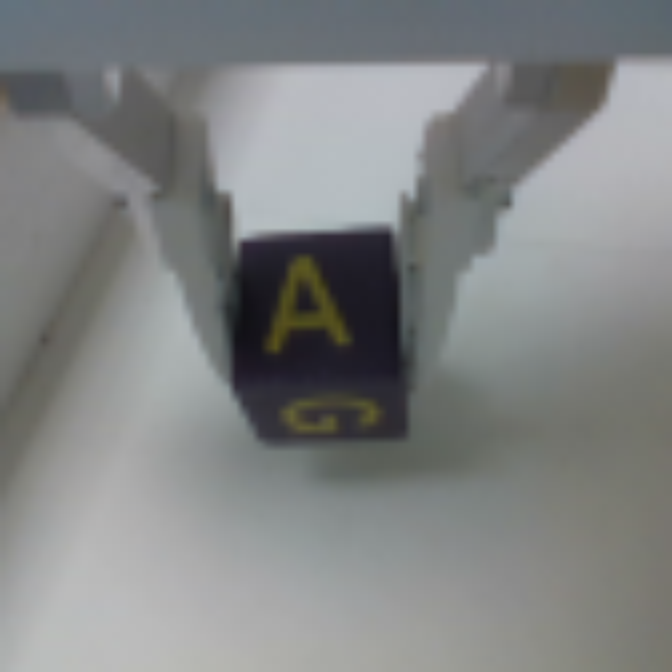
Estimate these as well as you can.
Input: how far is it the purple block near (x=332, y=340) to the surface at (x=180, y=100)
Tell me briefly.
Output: Close to 6.4 in.
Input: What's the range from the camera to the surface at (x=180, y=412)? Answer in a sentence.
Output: Its depth is about 9.3 in.
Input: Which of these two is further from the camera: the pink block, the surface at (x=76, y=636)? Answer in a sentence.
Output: I can't spot any pink block.
